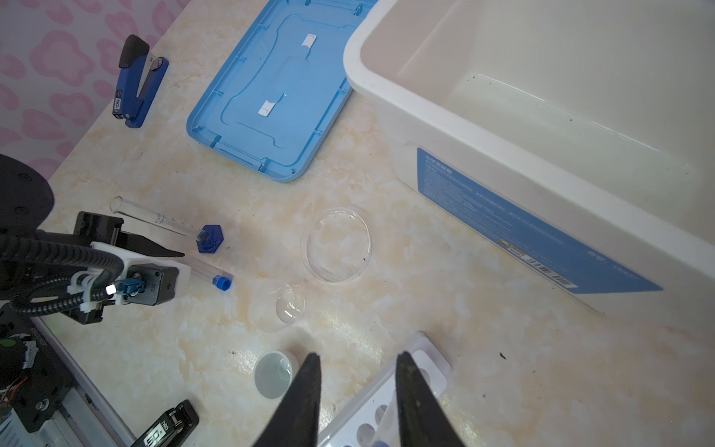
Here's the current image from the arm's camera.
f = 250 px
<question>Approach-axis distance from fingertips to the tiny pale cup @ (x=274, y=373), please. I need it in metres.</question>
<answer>0.119</answer>
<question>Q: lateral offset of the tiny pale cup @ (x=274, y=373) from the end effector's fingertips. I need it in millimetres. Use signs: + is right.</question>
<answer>-89</answer>
